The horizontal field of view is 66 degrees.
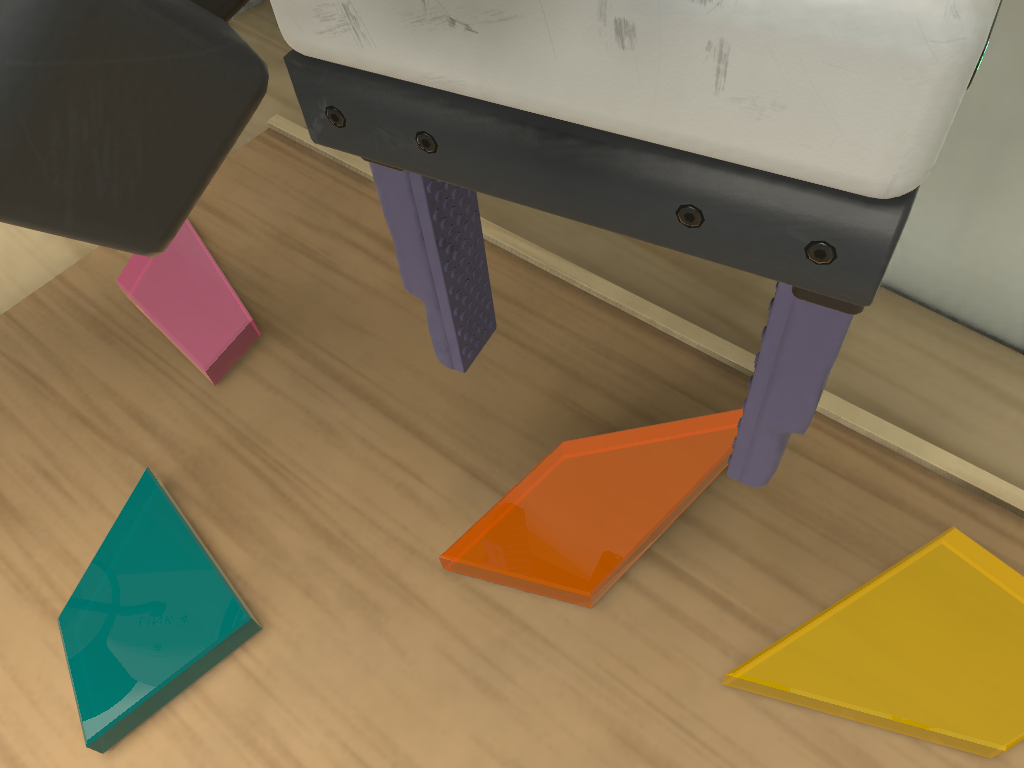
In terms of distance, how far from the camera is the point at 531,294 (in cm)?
34.5

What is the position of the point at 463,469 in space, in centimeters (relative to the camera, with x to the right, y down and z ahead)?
(-1.8, 3.2, 29.6)

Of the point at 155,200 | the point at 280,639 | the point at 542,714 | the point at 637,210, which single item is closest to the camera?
the point at 155,200

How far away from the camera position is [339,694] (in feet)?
0.824

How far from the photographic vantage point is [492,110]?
13.0 centimetres

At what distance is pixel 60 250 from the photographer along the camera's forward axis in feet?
1.314

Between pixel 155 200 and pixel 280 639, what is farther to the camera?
pixel 280 639

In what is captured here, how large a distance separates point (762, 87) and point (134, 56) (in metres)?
0.075

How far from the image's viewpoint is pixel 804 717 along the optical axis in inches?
9.30

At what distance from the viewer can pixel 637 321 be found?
33.1 centimetres

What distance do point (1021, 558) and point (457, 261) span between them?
21.0 cm

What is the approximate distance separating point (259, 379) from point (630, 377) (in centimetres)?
15.4

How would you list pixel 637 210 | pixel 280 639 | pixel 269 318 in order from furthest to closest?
pixel 269 318 → pixel 280 639 → pixel 637 210

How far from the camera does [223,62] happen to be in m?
0.070

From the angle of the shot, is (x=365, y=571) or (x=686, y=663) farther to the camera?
(x=365, y=571)

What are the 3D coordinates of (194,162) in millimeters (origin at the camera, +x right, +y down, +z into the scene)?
(-30, -21, 75)

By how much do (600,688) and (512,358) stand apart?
13.5 centimetres

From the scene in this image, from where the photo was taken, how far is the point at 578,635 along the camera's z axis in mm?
256

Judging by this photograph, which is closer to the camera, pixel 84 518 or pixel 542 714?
pixel 542 714

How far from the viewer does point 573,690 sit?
246 mm

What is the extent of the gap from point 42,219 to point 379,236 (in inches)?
12.25

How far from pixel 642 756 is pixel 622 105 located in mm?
193

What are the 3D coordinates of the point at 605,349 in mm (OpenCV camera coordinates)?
(39, -14, 324)
